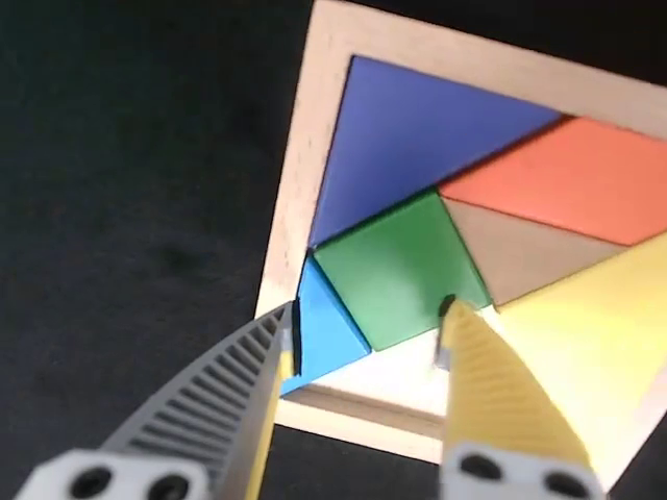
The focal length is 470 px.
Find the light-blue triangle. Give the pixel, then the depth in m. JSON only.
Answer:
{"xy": [324, 328], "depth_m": 0.135}

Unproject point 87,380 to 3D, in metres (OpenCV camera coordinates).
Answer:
(-0.077, 0.045, 0.155)

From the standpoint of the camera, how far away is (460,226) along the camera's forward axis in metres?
0.122

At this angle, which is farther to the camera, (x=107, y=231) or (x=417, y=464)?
(x=417, y=464)

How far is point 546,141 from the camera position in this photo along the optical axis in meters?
0.111

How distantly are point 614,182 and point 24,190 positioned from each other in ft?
0.498

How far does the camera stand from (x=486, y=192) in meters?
0.117

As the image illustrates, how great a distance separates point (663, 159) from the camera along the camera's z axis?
11.0 centimetres

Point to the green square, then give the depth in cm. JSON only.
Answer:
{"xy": [402, 270], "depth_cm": 12.6}

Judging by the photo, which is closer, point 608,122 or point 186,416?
point 186,416

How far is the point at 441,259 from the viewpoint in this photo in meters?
0.124

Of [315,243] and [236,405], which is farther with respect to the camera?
[315,243]

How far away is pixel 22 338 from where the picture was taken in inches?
5.91

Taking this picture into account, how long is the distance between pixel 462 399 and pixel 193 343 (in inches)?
3.36

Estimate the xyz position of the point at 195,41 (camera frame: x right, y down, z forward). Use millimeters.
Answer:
(-30, -47, 111)

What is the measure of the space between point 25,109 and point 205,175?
4.8 centimetres

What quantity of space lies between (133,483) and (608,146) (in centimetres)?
11.7

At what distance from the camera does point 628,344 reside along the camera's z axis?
0.436ft

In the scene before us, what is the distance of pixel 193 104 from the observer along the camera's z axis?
0.117 meters

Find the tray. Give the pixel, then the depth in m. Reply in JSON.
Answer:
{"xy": [300, 156], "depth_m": 0.116}
